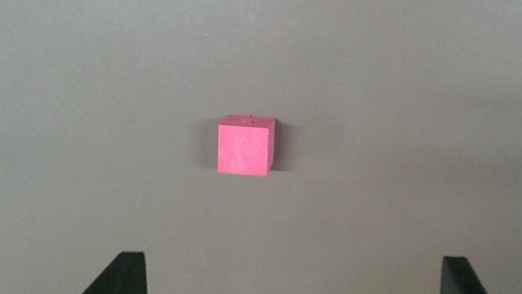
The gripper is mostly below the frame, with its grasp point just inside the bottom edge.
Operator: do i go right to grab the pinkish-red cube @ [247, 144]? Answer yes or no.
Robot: No
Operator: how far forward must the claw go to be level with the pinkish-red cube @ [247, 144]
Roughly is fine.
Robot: Roughly 0.43 metres ahead of the tips.
